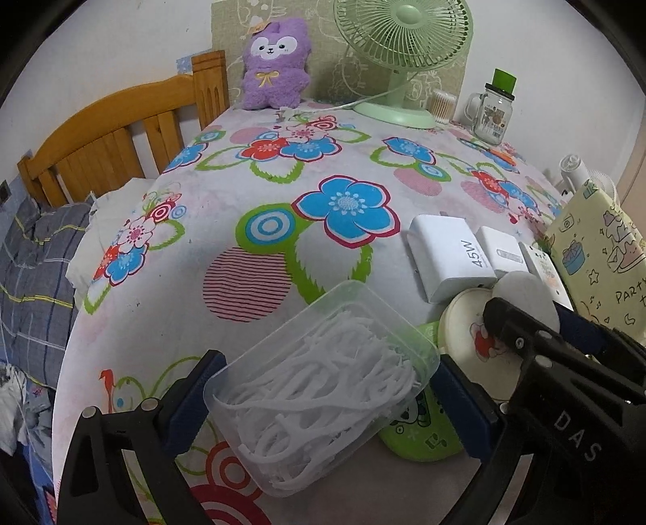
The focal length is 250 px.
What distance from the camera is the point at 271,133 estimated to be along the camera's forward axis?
0.980 feet

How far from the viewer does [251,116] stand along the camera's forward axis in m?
0.357

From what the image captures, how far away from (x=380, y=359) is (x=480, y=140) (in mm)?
572

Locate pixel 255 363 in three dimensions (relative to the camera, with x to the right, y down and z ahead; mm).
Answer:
(-29, 34, 98)

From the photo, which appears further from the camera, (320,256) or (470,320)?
(320,256)

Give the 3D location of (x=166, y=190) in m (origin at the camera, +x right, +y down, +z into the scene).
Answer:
(-0.167, -0.096, 0.209)

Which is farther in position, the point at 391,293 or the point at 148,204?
the point at 148,204

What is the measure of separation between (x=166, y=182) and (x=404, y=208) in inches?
9.85

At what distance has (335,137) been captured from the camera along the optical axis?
294 millimetres

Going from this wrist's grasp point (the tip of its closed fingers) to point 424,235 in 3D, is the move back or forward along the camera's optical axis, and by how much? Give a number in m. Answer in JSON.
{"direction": "forward", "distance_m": 0.019}

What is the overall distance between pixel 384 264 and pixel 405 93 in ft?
1.798

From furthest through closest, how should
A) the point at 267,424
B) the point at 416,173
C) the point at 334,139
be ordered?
the point at 334,139 > the point at 416,173 > the point at 267,424

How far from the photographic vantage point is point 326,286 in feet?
0.489

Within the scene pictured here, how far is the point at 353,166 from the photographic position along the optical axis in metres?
0.242

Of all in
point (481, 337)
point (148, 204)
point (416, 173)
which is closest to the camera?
point (481, 337)

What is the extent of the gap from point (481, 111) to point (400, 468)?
0.619 meters

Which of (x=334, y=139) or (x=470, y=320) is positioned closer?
(x=470, y=320)

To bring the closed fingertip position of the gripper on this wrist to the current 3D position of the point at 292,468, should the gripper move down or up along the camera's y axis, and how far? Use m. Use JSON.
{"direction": "down", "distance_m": 0.032}

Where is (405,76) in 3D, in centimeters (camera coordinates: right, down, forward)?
(15.0, -38.7, 32.8)

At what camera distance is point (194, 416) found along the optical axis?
0.072 m

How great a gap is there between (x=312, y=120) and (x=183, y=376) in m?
0.396

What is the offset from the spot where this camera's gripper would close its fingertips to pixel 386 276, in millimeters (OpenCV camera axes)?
(39, -39, 26)

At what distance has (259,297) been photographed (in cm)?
14.2

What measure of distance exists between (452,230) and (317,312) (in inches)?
4.36

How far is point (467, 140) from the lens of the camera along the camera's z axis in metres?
0.383

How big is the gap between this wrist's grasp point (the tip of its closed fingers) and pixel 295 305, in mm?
29

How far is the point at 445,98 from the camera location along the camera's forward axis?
386 mm
